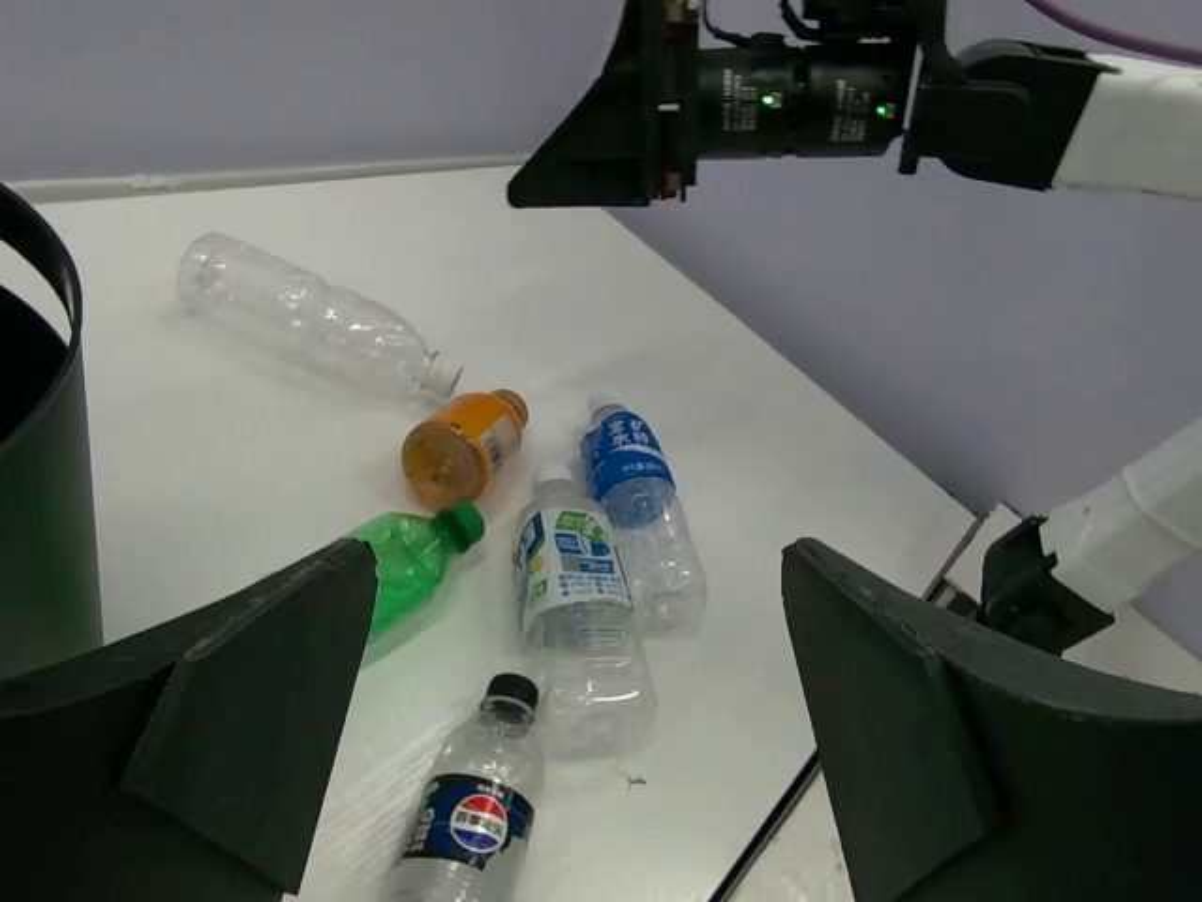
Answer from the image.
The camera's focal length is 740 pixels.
Depth to the orange bottle at pixel [453, 455], please.
A. 16.9 cm
B. 48.2 cm
C. 28.6 cm
D. 10.0 cm
B. 48.2 cm
how long is the blue label at pixel [470, 818]
A. 2.8 cm
B. 10.5 cm
C. 5.4 cm
D. 1.5 cm
C. 5.4 cm
I want to know how far the green bottle at pixel [416, 545] is from the blue label at pixel [470, 818].
A. 25.5 cm
B. 15.6 cm
B. 15.6 cm
Who's farther from the camera here, the green bottle at pixel [416, 545] or the blue label at pixel [470, 818]?
A. the green bottle
B. the blue label
A. the green bottle
